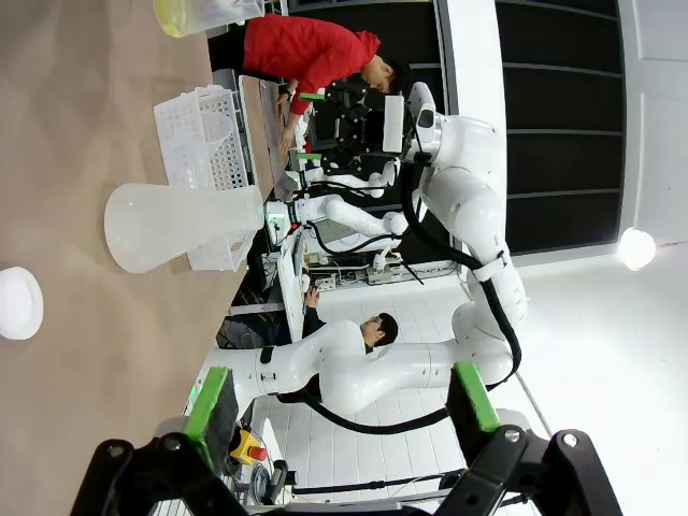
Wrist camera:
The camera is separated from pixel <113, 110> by 377 millimetres.
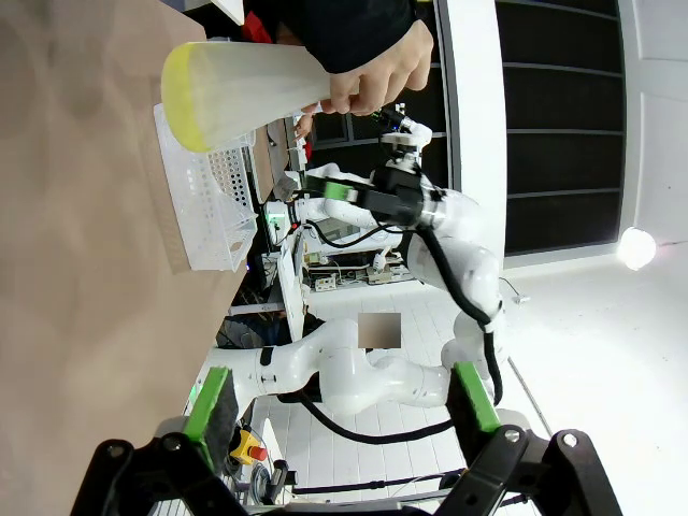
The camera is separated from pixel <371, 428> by 2982 millimetres.
